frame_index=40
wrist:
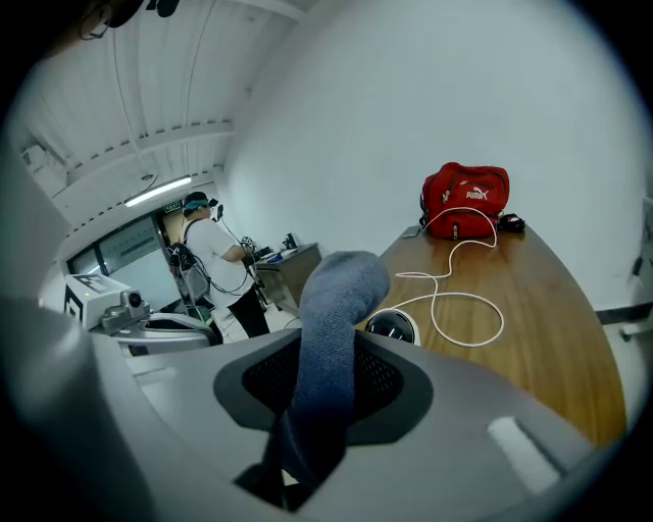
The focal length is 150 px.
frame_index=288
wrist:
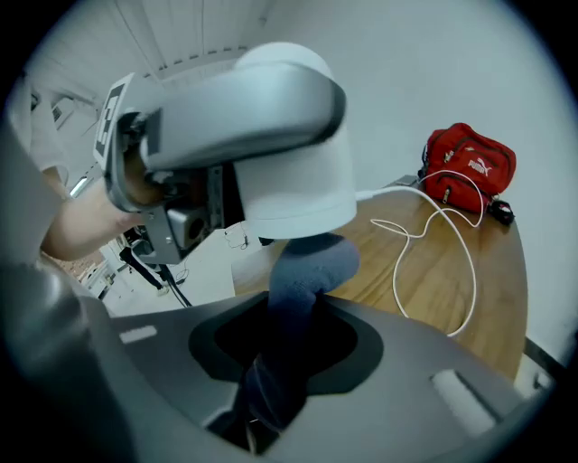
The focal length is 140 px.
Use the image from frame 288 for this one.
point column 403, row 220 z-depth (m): 0.3
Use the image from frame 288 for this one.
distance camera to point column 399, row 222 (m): 0.3
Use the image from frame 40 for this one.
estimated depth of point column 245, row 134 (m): 1.6
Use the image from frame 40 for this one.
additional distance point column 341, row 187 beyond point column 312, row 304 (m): 1.0
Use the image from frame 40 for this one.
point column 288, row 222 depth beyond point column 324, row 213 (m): 0.4
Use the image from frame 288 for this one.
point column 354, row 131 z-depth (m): 0.8
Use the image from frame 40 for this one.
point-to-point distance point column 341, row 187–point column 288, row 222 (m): 0.9
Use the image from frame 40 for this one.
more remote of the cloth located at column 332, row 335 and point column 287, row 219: point column 287, row 219
